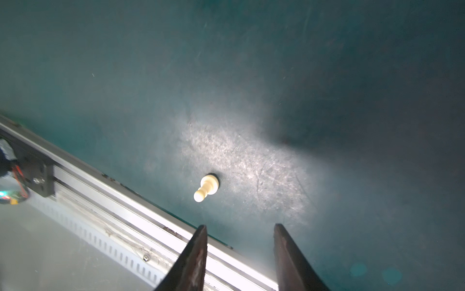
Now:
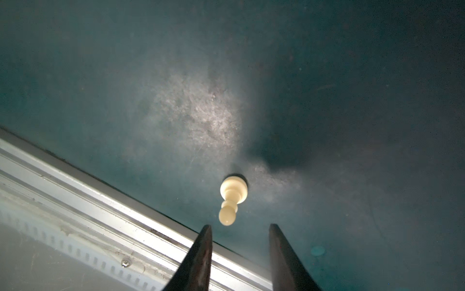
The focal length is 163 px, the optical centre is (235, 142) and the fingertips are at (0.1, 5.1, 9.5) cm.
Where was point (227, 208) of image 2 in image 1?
[200, 192]
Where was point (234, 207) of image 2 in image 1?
[205, 191]
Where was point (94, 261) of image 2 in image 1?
[125, 260]
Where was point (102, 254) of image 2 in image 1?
[131, 252]
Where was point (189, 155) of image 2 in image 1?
[181, 163]
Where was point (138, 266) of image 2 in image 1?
[155, 261]
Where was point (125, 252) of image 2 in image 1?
[146, 248]
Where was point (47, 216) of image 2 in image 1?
[98, 221]
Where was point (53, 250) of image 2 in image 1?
[99, 252]
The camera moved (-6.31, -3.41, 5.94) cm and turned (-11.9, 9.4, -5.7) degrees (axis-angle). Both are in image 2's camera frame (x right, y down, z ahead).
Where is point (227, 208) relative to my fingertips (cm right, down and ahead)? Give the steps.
Same point in image 1: (200, 192)
Lens distortion: small
Without the rotation = (200, 192) rotated by (11.9, -9.4, 5.7) degrees = (169, 153)
Disparity in x = 169 - 227 = -58 px
Pixels from centre = 169 - 235 = -66 px
Depth = (focal length * move right - pixels from centre * move ahead) / disparity = (163 * (-6.31) - (-66) * 5.94) / (-58) = (-1028.53 - (-392.04)) / (-58) = -636.49 / (-58) = 11.0 cm
Right of the camera ~ -0.5 cm
Down from the camera ~ 4.1 cm
From the fingertips = (right, down, depth) - fingertips = (-0.5, 4.1, 11.0) - (0.1, 5.1, 9.5) = (-0.6, -1.0, 1.5) cm
Between the fingers? no
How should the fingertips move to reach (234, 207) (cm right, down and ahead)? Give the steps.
Same point in image 1: (205, 191)
Lens distortion: small
Without the rotation = (205, 191) rotated by (11.9, -9.4, 5.7) degrees = (175, 153)
Disparity in x = 175 - 234 = -59 px
Pixels from centre = 175 - 235 = -60 px
Depth = (focal length * move right - pixels from centre * move ahead) / disparity = (163 * (-6.31) - (-60) * 5.94) / (-59) = (-1028.53 - (-356.4)) / (-59) = -672.13 / (-59) = 11.4 cm
Right of the camera ~ 0.0 cm
Down from the camera ~ 4.2 cm
From the fingertips = (right, down, depth) - fingertips = (0.0, 4.2, 11.4) - (0.1, 5.1, 9.5) = (-0.1, -0.9, 1.9) cm
Between the fingers? no
